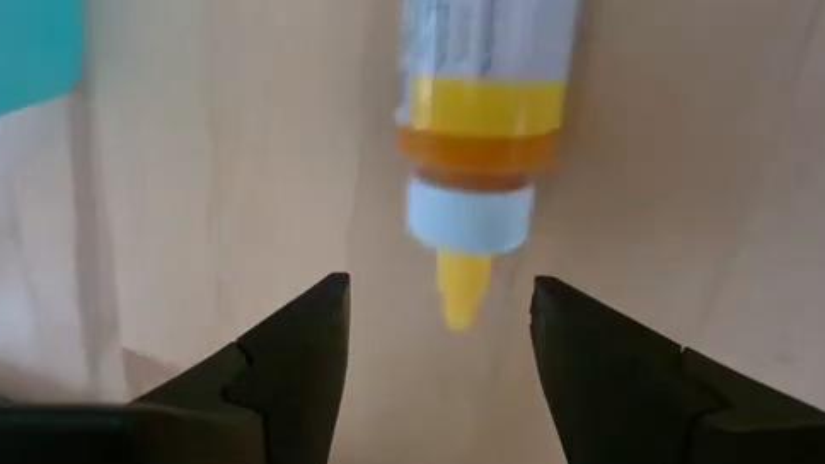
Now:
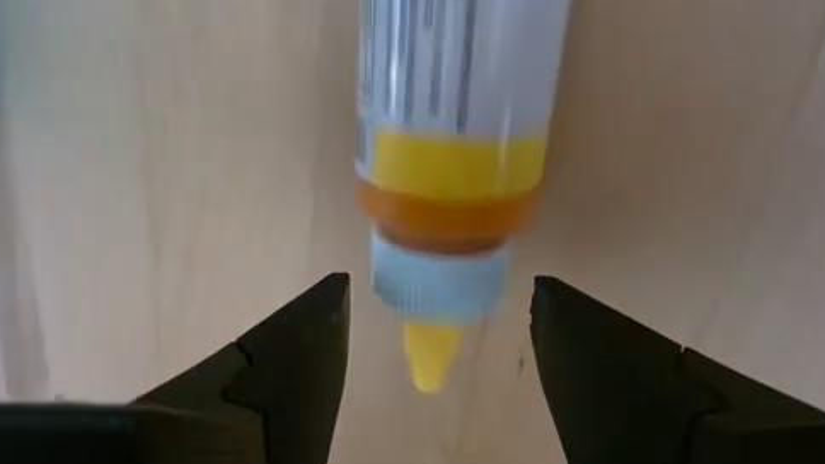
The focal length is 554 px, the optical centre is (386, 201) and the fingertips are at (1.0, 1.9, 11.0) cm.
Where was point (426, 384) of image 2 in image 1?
[458, 322]
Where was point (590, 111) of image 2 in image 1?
[602, 92]
